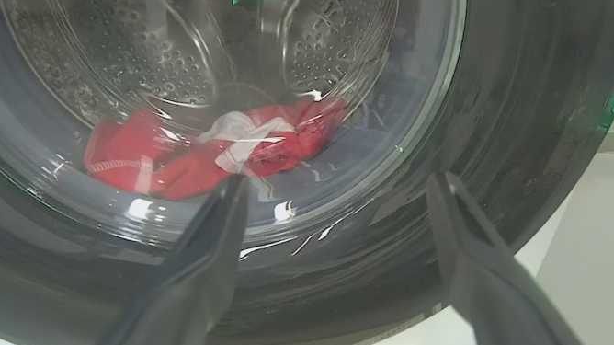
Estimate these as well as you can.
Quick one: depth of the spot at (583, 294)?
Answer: Approx. 31.1 inches
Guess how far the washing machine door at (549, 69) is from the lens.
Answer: Approx. 9.8 inches
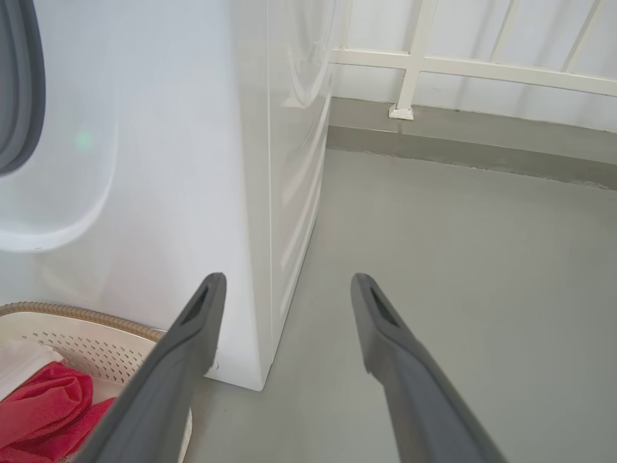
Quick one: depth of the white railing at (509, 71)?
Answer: Approx. 37.5 inches
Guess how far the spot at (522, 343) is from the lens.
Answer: Approx. 21.0 inches
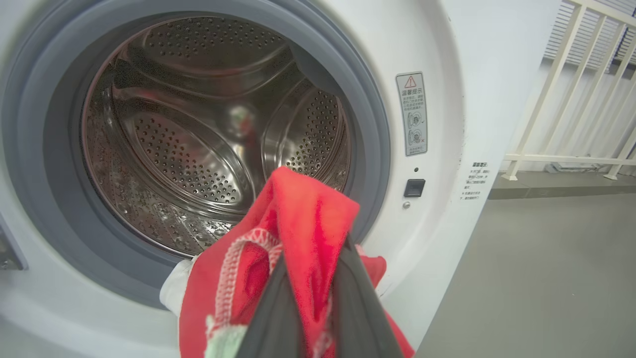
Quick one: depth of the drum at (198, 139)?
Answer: Approx. 21.2 inches
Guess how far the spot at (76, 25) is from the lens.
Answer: Approx. 5.8 inches
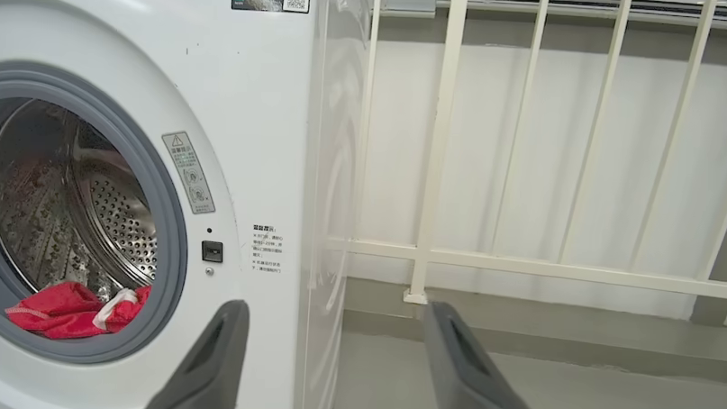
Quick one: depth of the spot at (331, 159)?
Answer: Approx. 20.7 inches
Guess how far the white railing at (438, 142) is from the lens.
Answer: Approx. 50.7 inches
